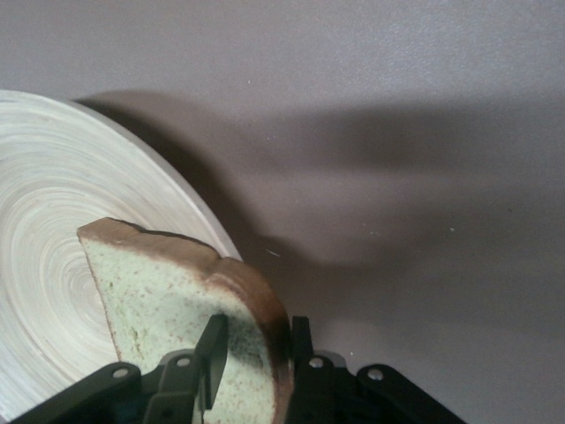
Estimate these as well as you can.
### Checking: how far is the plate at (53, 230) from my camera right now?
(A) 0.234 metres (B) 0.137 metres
A

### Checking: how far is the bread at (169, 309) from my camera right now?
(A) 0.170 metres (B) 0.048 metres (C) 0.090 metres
A

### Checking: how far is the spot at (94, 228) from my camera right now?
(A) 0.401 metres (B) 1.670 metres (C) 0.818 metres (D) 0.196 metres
D

